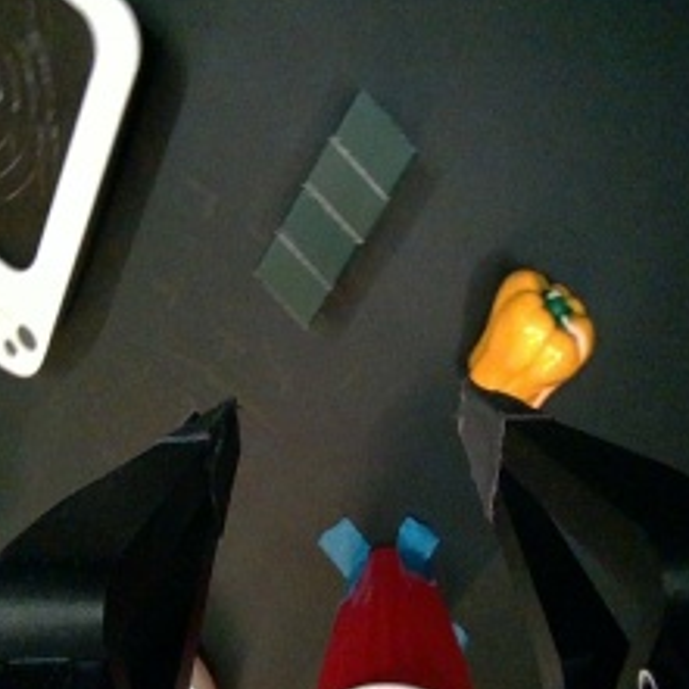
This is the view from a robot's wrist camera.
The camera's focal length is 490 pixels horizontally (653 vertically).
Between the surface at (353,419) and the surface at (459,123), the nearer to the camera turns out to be the surface at (459,123).
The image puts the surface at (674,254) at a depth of 10.6 inches.
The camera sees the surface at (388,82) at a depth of 10.4 inches.
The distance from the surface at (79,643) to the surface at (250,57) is 9.9 inches.
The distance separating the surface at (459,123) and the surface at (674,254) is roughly 5.0 inches.
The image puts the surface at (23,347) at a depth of 11.2 inches.
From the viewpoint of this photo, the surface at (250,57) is 10.6 inches away.
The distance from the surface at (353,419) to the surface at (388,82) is 5.8 inches.
